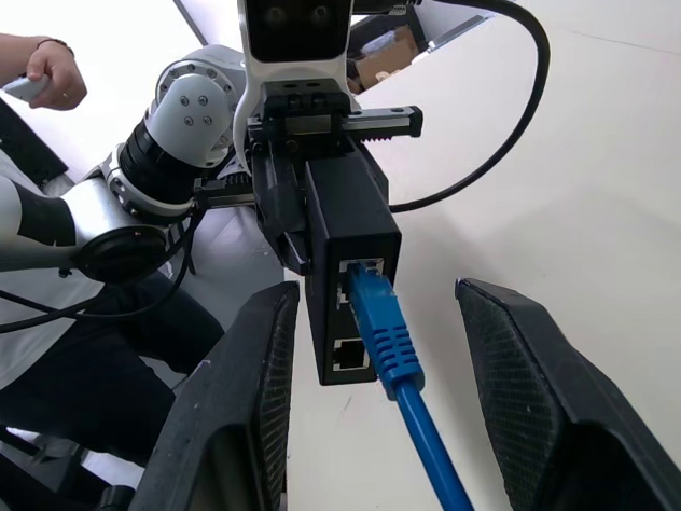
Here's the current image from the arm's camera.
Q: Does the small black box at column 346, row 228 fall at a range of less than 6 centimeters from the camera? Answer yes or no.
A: No.
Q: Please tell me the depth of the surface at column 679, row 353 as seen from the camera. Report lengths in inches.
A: 7.5 inches.
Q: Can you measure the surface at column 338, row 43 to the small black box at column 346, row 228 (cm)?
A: 8.8 centimeters.
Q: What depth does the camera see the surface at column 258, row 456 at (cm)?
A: 6.1 centimeters.
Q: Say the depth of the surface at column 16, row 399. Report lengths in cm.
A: 61.4 centimeters.
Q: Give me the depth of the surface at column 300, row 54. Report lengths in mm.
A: 159 millimeters.
